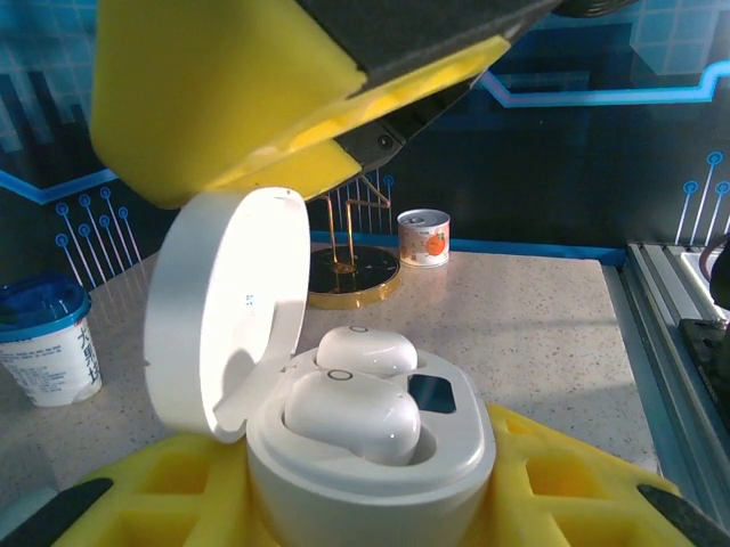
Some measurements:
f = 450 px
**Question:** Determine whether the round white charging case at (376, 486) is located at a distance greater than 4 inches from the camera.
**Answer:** No.

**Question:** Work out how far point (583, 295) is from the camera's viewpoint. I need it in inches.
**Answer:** Maybe 21.1 inches.

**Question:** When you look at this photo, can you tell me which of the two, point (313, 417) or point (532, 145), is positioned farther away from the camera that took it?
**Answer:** I think point (532, 145).

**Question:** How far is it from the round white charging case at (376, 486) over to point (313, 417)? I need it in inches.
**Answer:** About 0.6 inches, straight-line.

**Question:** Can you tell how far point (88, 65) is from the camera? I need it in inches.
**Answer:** The camera is 24.6 inches from point (88, 65).

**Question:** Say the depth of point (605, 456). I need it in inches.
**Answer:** Depth: 2.6 inches.

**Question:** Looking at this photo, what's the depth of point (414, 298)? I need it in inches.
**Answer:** Roughly 22.1 inches.

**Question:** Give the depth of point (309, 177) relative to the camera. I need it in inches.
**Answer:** Looks like 6.2 inches.

